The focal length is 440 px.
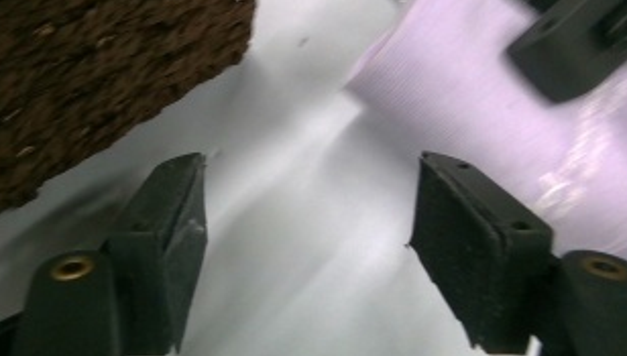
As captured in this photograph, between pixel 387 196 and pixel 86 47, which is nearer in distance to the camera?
pixel 86 47

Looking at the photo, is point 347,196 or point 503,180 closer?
point 503,180

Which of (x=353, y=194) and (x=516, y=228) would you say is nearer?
(x=516, y=228)

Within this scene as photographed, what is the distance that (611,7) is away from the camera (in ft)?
0.372

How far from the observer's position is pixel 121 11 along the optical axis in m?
0.094

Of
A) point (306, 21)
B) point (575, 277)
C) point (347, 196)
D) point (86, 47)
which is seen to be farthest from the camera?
point (306, 21)

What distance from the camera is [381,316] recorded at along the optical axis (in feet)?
0.421

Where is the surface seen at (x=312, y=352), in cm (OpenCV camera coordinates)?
(-0.1, 4.7, 12.1)

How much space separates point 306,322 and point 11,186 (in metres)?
0.084

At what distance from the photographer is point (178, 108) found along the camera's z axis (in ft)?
0.454

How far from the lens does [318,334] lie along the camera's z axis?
12.3 centimetres

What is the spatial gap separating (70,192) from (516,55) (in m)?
0.127

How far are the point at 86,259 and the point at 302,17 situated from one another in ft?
0.424

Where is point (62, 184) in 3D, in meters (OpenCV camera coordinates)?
(-0.073, 0.002, 0.121)

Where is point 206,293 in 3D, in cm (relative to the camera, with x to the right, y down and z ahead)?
(-2.9, 3.2, 12.0)

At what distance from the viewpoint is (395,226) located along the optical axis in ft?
0.459

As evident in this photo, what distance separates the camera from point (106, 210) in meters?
0.121

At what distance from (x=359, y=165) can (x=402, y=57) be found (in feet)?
0.129

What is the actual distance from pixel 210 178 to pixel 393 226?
58mm

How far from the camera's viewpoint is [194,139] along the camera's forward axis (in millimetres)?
136

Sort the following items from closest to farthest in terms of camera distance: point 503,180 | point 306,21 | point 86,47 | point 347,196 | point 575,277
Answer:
point 575,277 < point 86,47 < point 503,180 < point 347,196 < point 306,21

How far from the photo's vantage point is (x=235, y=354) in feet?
0.380
